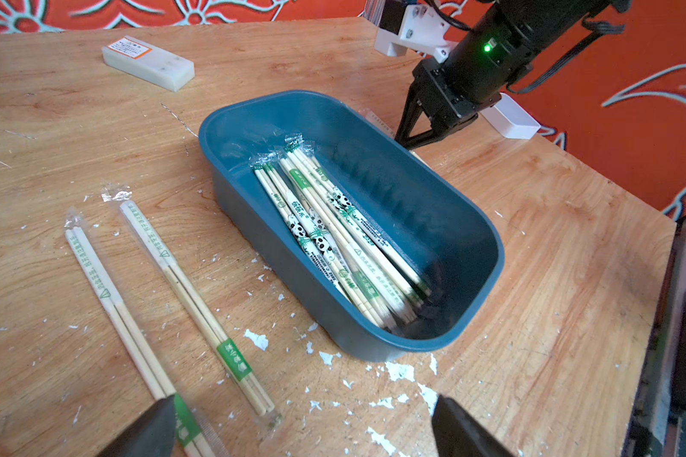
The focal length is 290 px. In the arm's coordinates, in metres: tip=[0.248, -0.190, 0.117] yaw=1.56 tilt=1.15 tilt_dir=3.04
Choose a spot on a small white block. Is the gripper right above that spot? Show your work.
Small white block: at (130, 56)
Spot straight below the gripper: (267, 448)
Offset right in the picture ≈ -0.200 m
Offset up in the picture ≈ 0.373 m
Picture right, in the arm's axes = (cos(yaw), sin(yaw)) = (cos(1.56), sin(1.56)) = (0.011, 1.000)
Picture up, in the arm's axes = (-sin(yaw), cos(yaw)) = (-1.000, 0.011)
Move = offset right × picture right + offset up × picture up = -0.200 × (0.011, 1.000) + 0.373 × (-1.000, 0.011) = (-0.375, -0.196) m
Target = tip + move = (0.248, -0.190) + (-0.375, -0.196) = (-0.127, -0.386) m
Length of the move = √((-0.375)² + (-0.196)²) = 0.423 m
Lined up (within 0.02 m)? 0.423 ≥ 0.02, so no
